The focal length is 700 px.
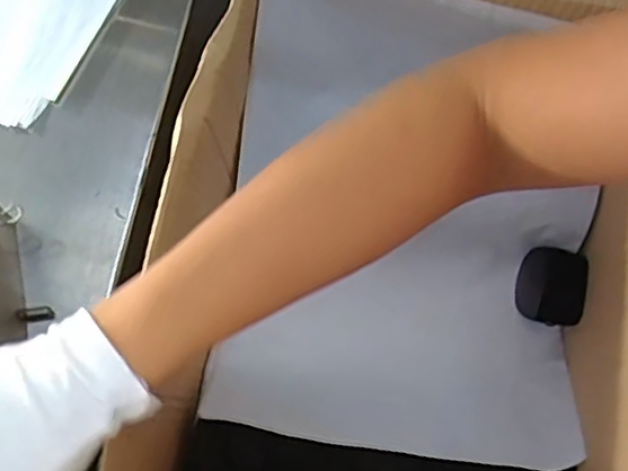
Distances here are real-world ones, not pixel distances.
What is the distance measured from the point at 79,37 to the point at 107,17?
0.076ft

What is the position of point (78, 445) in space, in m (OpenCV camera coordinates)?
(-0.090, 0.080, 0.273)

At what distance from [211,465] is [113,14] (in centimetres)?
30.8

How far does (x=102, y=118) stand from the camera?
46.8 cm

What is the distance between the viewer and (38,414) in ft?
0.871

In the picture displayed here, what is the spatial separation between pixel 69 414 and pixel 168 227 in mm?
148

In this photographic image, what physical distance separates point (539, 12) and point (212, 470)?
37.9 cm

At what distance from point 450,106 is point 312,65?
20.9cm

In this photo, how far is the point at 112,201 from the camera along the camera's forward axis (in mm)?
448

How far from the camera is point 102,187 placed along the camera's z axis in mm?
451

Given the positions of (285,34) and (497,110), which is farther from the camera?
(285,34)

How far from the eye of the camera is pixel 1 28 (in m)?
0.483

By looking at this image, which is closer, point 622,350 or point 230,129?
point 622,350

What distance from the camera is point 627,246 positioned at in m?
0.434

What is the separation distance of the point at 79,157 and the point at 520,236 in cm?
32.4

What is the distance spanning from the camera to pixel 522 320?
0.548 m

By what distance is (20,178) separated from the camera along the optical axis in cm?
45.5

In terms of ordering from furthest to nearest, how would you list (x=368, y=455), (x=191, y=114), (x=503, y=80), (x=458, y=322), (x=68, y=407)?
(x=458, y=322)
(x=368, y=455)
(x=191, y=114)
(x=503, y=80)
(x=68, y=407)

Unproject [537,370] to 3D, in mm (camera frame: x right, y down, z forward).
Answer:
(175, 105, 540)

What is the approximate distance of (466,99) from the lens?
311 mm

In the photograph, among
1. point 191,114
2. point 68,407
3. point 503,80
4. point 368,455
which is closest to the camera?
point 68,407

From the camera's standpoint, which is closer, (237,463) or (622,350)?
(622,350)

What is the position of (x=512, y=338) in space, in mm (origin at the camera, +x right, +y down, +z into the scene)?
(158, 82, 552)
